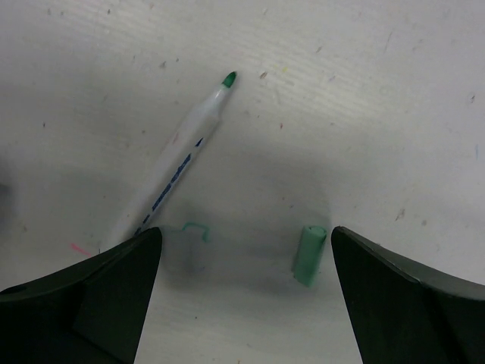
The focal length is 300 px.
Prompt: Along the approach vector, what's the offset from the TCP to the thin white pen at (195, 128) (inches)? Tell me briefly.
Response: Roughly 1.0 inches.

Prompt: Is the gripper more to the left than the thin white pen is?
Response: Nope

